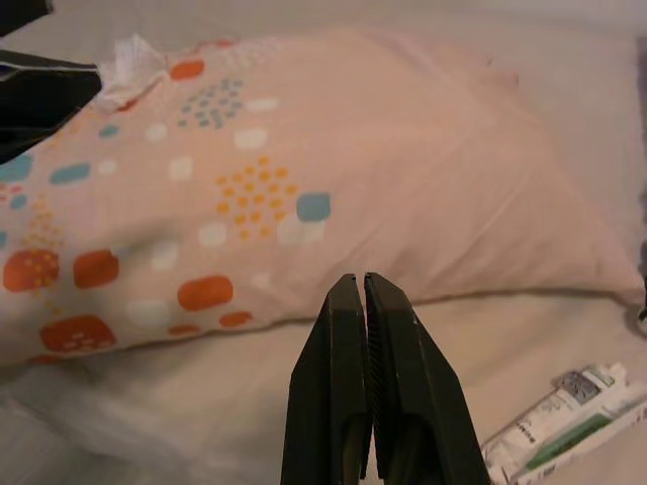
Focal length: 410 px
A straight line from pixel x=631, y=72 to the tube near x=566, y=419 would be 57.1 centimeters long.
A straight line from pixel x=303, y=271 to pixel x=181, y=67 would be 21.6 centimeters long.
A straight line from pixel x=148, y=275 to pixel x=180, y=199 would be 5.6 centimeters long.
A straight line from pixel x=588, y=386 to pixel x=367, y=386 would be 31.0 centimeters long.
